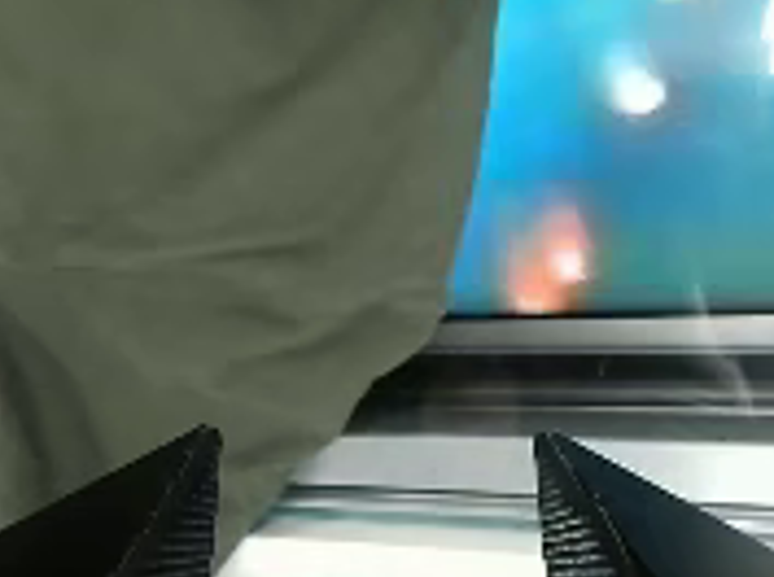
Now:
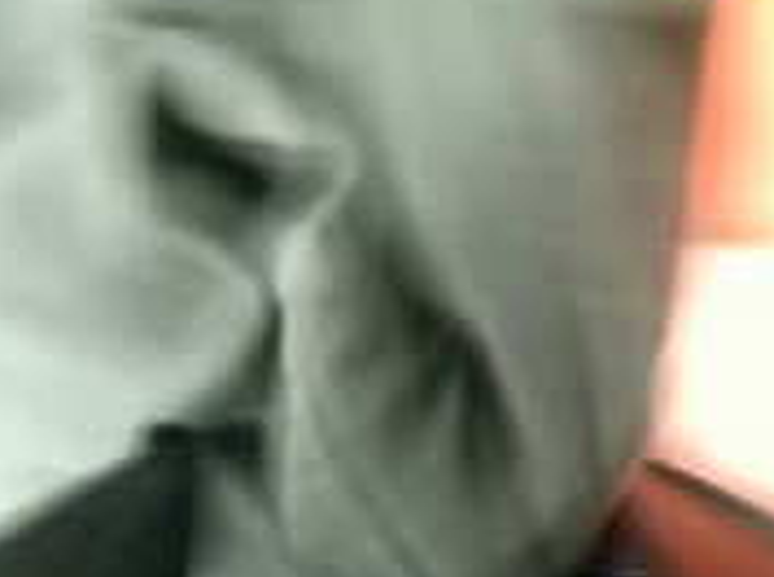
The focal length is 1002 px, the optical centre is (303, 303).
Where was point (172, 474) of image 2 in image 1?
on the gripper
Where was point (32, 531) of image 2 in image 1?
on the gripper
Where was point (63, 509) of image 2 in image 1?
on the gripper
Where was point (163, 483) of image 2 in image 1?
on the gripper
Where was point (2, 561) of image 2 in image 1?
on the gripper
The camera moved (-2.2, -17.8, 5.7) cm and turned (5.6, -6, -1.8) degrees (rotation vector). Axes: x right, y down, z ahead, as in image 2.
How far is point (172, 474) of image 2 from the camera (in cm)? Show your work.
Match in image 1: it moves with the camera, so can't triangulate
Depth: about 14.9 cm
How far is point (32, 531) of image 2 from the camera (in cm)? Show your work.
Match in image 1: it moves with the camera, so can't triangulate
Depth: about 12.3 cm
